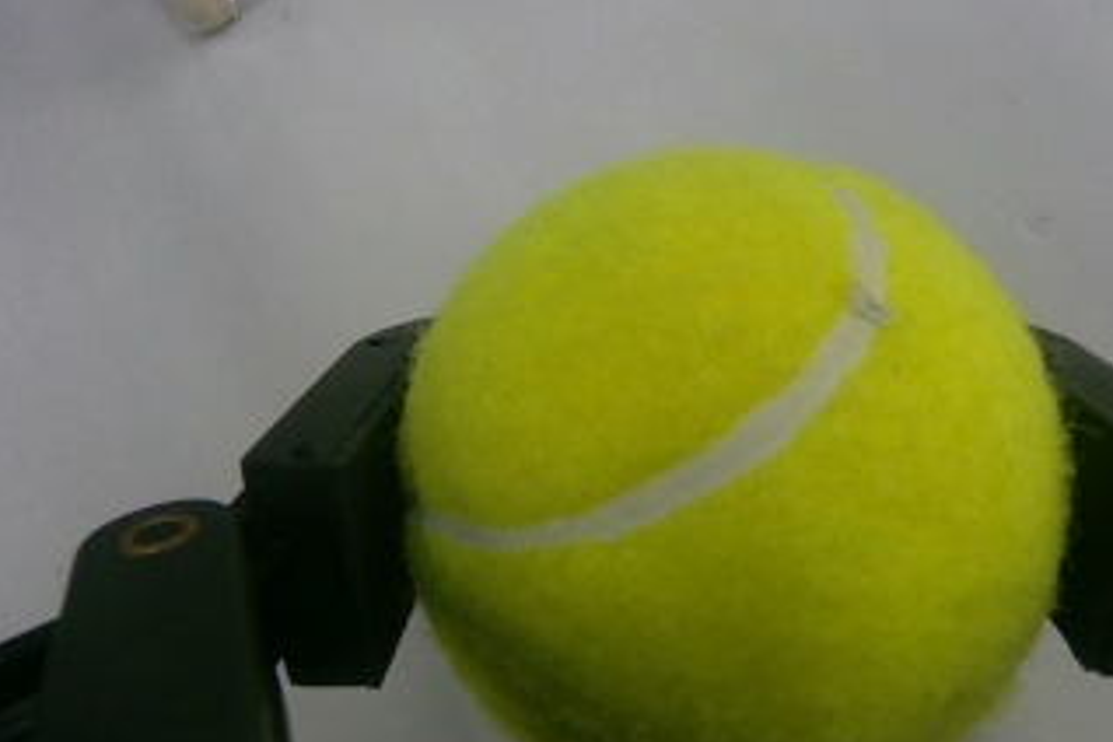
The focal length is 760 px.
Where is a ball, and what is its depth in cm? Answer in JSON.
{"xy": [736, 460], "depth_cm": 6.2}
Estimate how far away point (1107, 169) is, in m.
0.14
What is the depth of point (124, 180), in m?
0.15
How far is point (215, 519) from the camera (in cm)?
7.1
